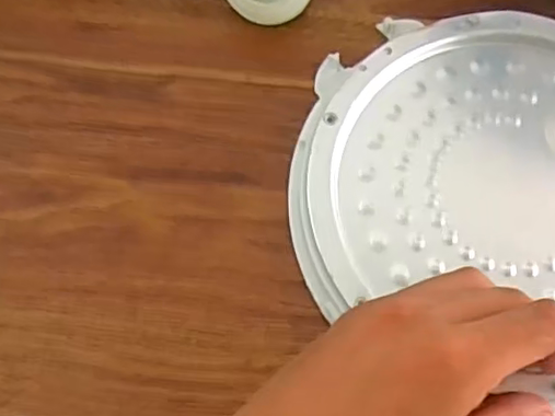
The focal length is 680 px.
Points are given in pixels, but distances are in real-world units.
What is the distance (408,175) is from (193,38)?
0.134 metres

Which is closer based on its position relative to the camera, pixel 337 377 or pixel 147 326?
pixel 337 377

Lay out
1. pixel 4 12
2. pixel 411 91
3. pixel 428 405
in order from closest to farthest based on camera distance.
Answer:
pixel 428 405 < pixel 411 91 < pixel 4 12

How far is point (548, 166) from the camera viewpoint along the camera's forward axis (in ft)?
1.026

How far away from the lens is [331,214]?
0.983ft

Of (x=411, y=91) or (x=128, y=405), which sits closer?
(x=128, y=405)

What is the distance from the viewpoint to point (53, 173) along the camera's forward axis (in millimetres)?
329

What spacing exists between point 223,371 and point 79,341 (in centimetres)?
6.4

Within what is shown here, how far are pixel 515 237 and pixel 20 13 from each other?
0.893 ft

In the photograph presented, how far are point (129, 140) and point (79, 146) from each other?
0.024 meters

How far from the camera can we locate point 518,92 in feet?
1.068

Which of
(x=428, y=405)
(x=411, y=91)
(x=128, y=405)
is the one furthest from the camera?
(x=411, y=91)

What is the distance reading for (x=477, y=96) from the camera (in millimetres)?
326

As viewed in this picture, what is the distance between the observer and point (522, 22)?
336mm

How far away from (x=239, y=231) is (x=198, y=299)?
0.037m

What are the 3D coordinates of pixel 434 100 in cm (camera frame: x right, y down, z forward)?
(7.6, -5.2, 32.7)

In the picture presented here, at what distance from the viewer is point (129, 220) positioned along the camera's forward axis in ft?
1.049

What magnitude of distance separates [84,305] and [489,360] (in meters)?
0.177

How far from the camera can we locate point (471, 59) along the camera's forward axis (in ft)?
1.090

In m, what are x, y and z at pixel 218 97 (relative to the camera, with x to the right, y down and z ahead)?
(-0.029, -0.055, 0.344)

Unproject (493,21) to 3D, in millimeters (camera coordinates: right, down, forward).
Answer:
(107, -92, 335)

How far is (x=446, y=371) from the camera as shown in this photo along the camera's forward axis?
0.212 metres
